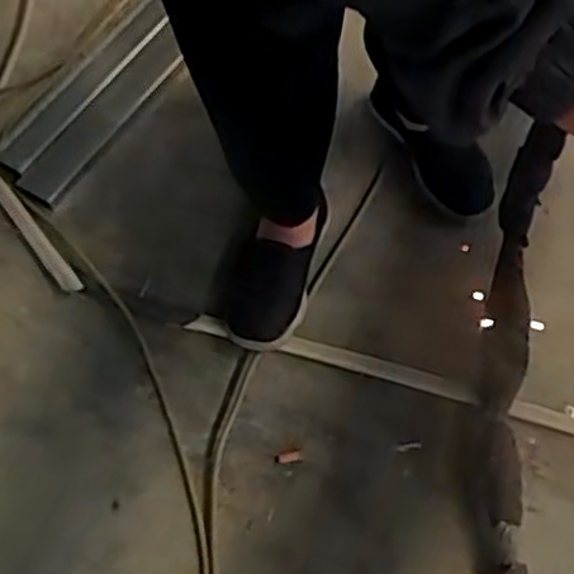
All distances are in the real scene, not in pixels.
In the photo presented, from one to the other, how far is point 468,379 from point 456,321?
0.08 meters

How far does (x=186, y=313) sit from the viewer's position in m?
1.11

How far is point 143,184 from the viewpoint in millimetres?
1202

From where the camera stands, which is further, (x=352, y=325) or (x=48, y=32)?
(x=48, y=32)

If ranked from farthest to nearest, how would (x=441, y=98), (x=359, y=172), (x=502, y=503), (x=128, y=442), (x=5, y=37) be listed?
(x=5, y=37) > (x=359, y=172) > (x=128, y=442) > (x=502, y=503) > (x=441, y=98)

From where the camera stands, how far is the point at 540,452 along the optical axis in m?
1.02

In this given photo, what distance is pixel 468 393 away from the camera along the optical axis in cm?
102.8

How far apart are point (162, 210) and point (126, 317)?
0.17 metres

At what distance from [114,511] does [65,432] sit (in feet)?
0.38

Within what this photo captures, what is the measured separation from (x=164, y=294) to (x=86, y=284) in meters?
0.11

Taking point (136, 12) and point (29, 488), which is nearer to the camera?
point (29, 488)

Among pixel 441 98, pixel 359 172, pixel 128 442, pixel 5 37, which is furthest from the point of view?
pixel 5 37

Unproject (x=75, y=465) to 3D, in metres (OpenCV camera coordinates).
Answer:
(-0.253, 0.216, 1.035)

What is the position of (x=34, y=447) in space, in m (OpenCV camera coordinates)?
(-0.303, 0.195, 1.042)

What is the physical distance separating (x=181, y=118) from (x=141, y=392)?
416 millimetres

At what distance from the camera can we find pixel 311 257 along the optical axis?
1106 mm

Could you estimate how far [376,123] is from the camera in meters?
1.21

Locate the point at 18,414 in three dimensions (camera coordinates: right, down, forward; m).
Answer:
(-0.329, 0.158, 1.063)

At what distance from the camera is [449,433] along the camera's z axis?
39.79 inches

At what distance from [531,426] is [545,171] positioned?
0.32m

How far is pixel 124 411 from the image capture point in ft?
3.49

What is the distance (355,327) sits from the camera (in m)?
1.10
